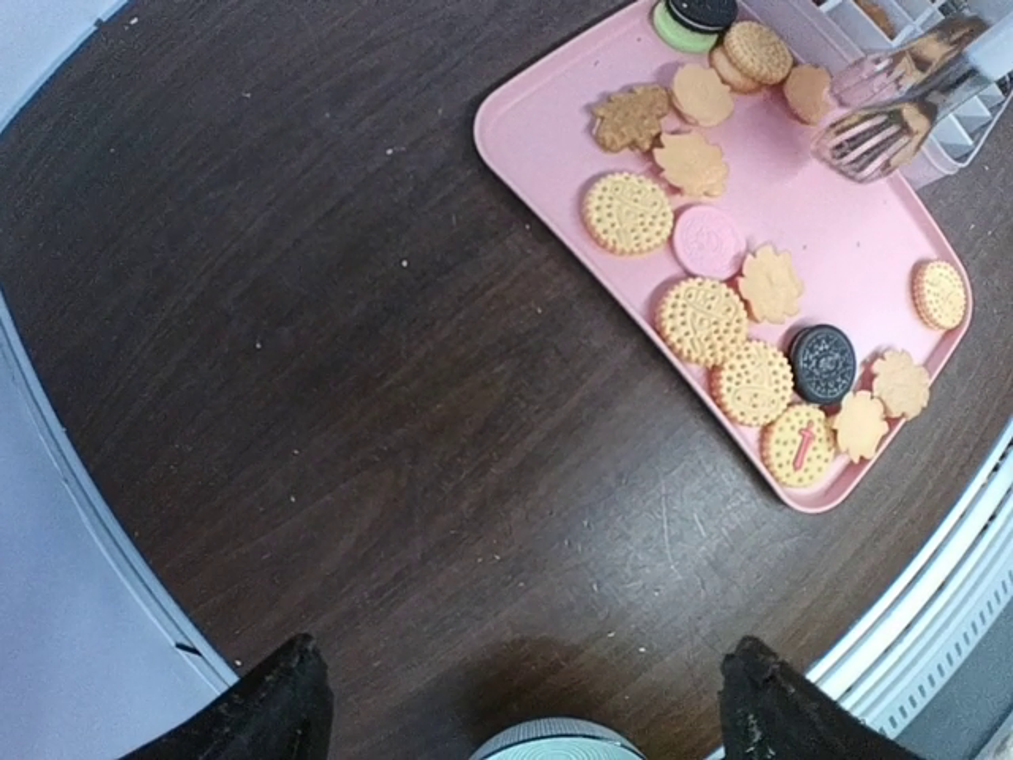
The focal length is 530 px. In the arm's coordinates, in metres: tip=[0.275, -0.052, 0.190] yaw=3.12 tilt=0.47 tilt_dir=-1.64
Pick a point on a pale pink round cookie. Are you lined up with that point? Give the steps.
Pale pink round cookie: at (708, 244)
Going straight down, the gripper lands at: (517, 512)
Offset right in the picture ≈ 0.103 m
Offset up in the picture ≈ 0.143 m
Picture right, in the arm's axes = (cos(yaw), sin(yaw)) = (cos(3.12), sin(3.12)) = (-1.000, 0.022)
Picture up, in the arm's axes = (-sin(yaw), cos(yaw)) = (-0.022, -1.000)
Move = offset right · picture right + offset up · picture up = 0.103 · (-1.000, 0.022) + 0.143 · (-0.022, -1.000) = (-0.106, -0.141) m
New position = tip + move = (0.275, -0.052) + (-0.106, -0.141) = (0.169, -0.193) m
Length of the move = √((-0.106)² + (-0.141)²) = 0.176 m
Lined up (within 0.02 m)? 0.176 ≥ 0.02, so no
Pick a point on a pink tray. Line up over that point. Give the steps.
Pink tray: at (857, 238)
Going straight down, the gripper lands at: (517, 512)
Offset right in the picture ≈ 0.215 m
Offset up in the picture ≈ 0.162 m
Picture right, in the arm's axes = (cos(yaw), sin(yaw)) = (cos(3.12), sin(3.12)) = (-1.000, 0.022)
Picture up, in the arm's axes = (-sin(yaw), cos(yaw)) = (-0.022, -1.000)
Move = offset right · picture right + offset up · picture up = 0.215 · (-1.000, 0.022) + 0.162 · (-0.022, -1.000) = (-0.219, -0.157) m
New position = tip + move = (0.275, -0.052) + (-0.219, -0.157) = (0.056, -0.209) m
Length of the move = √((-0.219)² + (-0.157)²) = 0.269 m
Lined up to begin with (within 0.02 m)? 0.269 ≥ 0.02, so no
